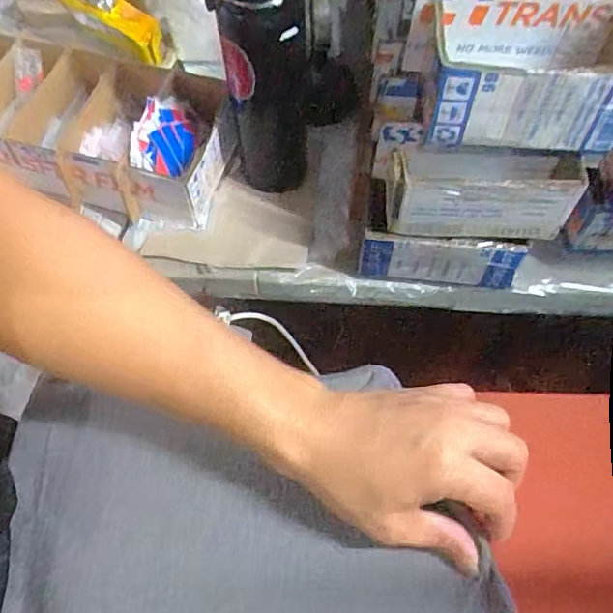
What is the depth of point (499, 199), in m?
0.44
